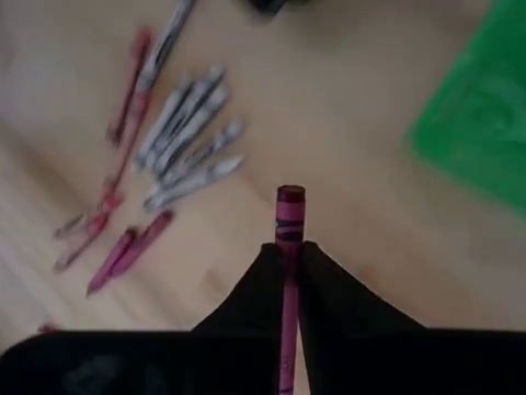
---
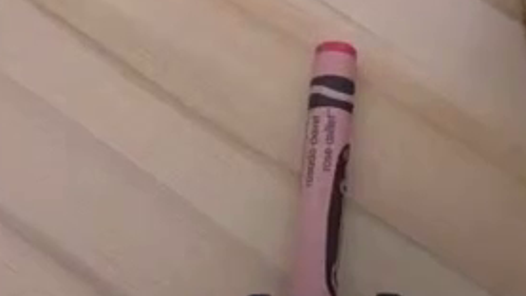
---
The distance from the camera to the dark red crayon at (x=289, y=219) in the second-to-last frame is 10 centimetres.
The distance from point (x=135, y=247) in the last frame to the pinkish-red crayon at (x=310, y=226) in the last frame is 3 centimetres.
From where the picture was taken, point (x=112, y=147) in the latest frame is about 11 centimetres away.
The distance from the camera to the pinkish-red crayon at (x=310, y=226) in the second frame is 10 centimetres.
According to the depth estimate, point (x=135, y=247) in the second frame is 11 centimetres from the camera.
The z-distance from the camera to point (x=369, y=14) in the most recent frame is 12 centimetres.
